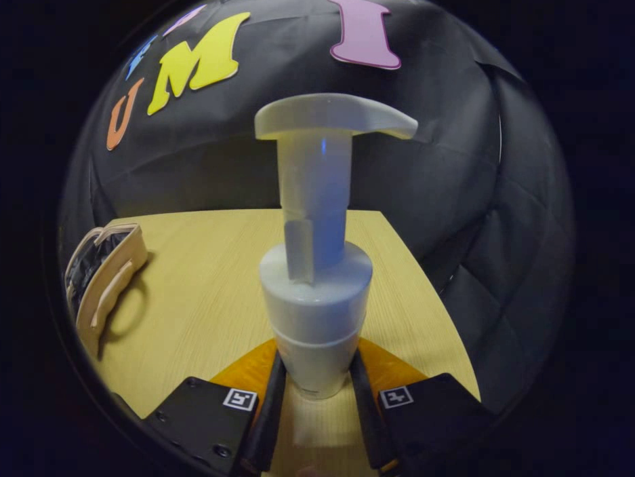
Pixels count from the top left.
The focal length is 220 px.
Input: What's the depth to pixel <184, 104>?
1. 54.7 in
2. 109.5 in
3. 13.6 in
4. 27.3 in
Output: 3.
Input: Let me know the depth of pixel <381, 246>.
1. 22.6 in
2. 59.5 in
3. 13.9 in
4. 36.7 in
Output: 3.
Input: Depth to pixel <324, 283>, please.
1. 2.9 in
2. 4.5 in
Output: 1.
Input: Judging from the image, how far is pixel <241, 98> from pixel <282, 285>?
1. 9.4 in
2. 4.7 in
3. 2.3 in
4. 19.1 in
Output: 4.
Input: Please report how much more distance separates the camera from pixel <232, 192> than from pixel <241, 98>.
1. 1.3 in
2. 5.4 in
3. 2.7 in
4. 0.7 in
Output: 2.
